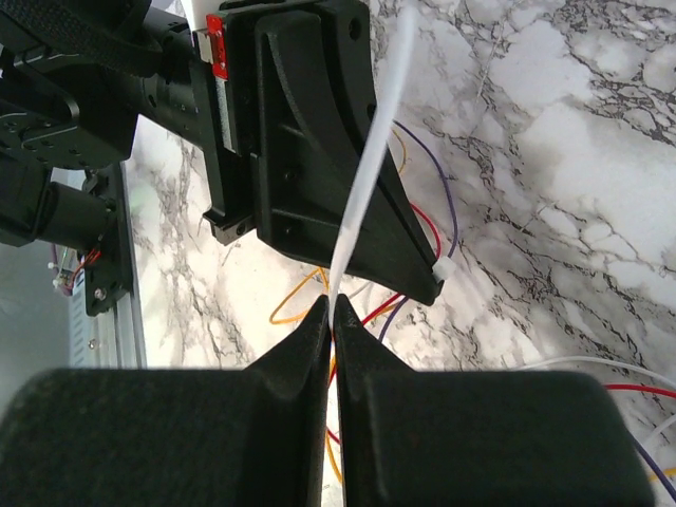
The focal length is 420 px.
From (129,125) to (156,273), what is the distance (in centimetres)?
17.7

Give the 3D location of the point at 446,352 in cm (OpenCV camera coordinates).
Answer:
(5.5, 5.0, 21.5)

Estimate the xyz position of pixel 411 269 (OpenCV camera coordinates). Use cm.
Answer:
(2.9, 0.6, 17.2)

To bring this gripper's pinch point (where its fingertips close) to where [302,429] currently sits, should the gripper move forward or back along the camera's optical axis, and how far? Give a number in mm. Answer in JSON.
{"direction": "back", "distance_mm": 101}

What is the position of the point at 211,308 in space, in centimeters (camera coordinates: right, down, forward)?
(-10.1, 4.2, 32.6)

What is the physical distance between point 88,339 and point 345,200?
0.38 metres

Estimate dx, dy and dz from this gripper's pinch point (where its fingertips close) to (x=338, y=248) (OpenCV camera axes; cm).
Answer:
(0.5, -2.1, 3.5)

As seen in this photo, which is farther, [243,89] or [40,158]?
[40,158]

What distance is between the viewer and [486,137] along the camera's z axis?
23.5cm

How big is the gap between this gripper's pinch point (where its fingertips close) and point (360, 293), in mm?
107

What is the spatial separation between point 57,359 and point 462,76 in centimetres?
48.4

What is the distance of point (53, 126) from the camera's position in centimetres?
21.8

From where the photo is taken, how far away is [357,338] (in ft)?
0.34

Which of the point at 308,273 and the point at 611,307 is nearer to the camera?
the point at 611,307

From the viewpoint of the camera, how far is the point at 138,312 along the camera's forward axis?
0.38m

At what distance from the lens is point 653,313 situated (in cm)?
17.1

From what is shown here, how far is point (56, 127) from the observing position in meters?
0.22

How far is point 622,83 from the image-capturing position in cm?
20.2

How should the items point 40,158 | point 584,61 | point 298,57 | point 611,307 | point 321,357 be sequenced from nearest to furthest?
1. point 321,357
2. point 298,57
3. point 611,307
4. point 584,61
5. point 40,158

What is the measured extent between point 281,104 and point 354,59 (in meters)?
0.03

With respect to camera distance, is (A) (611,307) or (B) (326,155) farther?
(A) (611,307)

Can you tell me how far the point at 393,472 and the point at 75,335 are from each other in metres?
0.51

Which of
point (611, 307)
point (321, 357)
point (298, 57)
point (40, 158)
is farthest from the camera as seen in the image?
point (40, 158)

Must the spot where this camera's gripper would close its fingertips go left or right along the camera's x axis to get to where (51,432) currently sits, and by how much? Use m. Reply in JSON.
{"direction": "left", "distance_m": 0.016}

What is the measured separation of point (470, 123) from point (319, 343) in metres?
0.19

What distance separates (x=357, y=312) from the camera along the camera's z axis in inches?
9.89

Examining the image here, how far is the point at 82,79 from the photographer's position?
212mm
